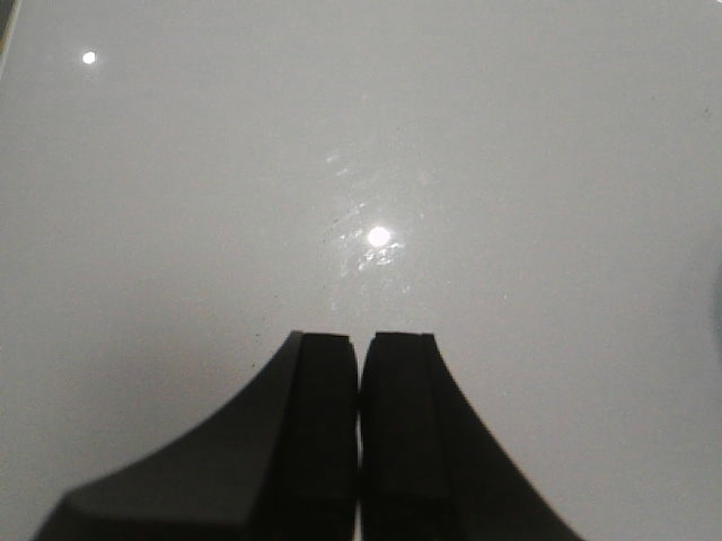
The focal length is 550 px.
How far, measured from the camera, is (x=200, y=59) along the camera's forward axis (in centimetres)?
51.1

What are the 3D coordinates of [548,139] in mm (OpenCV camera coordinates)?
(137, -78, 408)

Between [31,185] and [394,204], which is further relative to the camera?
[31,185]

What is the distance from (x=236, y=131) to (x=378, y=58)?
5.36 inches

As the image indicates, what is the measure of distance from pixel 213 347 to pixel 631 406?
262 mm

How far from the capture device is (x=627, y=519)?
0.29 m

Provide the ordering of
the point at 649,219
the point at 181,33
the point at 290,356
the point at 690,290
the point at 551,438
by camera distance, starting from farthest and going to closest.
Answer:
the point at 181,33, the point at 649,219, the point at 690,290, the point at 551,438, the point at 290,356

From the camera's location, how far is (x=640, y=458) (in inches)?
12.01

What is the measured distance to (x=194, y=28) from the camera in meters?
0.53

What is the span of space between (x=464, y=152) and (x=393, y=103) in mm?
77

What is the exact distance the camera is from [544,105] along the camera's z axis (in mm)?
423

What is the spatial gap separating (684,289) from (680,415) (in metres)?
0.08

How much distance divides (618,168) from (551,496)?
222 millimetres

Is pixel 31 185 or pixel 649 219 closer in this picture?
pixel 649 219

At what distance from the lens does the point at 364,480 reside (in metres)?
0.08

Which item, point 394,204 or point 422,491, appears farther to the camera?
point 394,204

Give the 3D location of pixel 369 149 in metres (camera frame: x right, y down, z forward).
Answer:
(0.006, -0.075, 0.432)

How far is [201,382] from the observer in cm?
36.8

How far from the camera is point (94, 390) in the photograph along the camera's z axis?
379 millimetres

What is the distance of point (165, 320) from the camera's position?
0.39 m

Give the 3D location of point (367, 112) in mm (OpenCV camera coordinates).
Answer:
(4, -108, 449)

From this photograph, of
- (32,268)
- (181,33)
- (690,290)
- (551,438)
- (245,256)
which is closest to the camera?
(551,438)

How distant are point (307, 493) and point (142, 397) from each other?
33.7 cm
